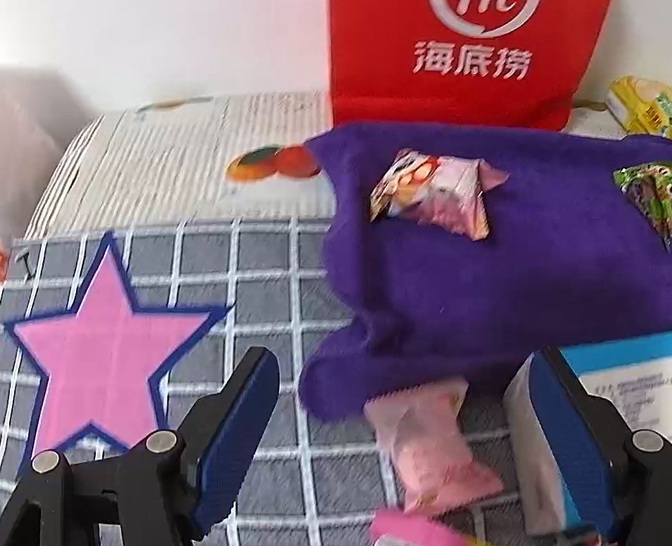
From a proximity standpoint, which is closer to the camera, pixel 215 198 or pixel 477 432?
pixel 477 432

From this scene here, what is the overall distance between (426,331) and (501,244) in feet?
0.308

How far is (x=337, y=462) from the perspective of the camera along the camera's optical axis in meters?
0.218

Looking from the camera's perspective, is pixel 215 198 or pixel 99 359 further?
pixel 215 198

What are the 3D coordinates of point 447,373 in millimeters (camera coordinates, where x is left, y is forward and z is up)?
(-56, 213, -52)

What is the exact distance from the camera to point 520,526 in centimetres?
18.7

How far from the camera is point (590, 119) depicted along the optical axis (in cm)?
40.9

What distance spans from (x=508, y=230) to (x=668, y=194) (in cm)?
14.3

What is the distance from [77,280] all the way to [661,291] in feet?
1.456

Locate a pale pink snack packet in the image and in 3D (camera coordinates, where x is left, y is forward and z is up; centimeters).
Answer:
(429, 447), at (-4.3, 19.8, -8.6)

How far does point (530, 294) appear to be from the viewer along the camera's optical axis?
0.271m

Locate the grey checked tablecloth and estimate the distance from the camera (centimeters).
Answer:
(270,274), 28.9 centimeters

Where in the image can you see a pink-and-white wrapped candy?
(436, 193)

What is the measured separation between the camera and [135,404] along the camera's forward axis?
237mm

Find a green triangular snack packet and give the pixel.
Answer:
[654, 189]

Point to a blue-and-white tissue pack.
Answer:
(665, 401)

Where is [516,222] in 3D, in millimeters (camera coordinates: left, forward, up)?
(-137, 308, 38)

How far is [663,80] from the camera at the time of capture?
16.48 inches

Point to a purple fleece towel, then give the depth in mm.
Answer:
(538, 267), 284 mm

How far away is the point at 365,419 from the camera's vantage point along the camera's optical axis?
232 mm

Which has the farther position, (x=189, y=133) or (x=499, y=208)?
(x=189, y=133)

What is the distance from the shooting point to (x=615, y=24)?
36.2 cm

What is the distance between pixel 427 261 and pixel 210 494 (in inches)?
9.41
